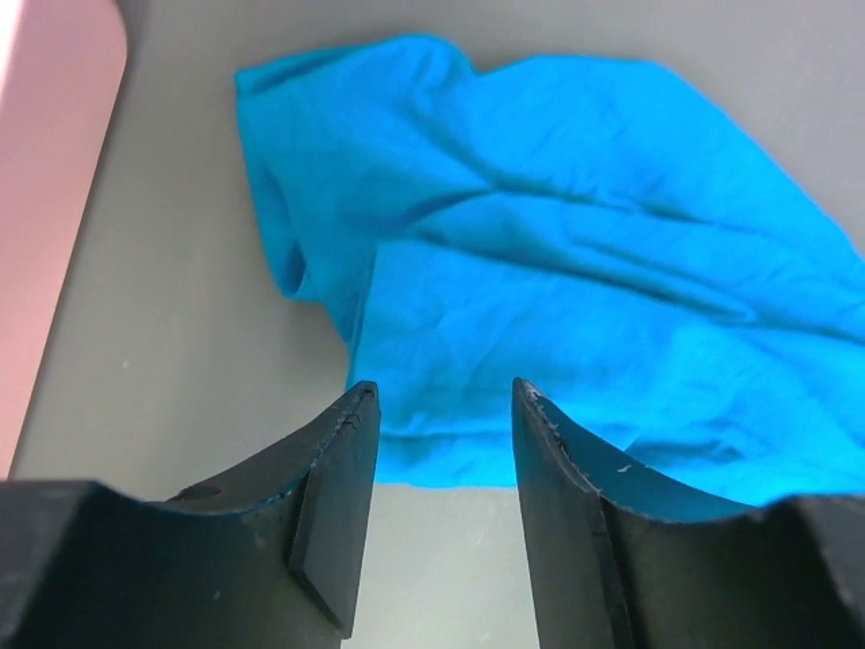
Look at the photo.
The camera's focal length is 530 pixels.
how much do we shift the wrist sideways to center the fingers on the cloth at (562, 223)
Answer:
Right: 0.047 metres
After a 0.04 metres push forward along its pointing axis, is the end effector still shy of the cloth at (562, 223)?
Answer:
Yes
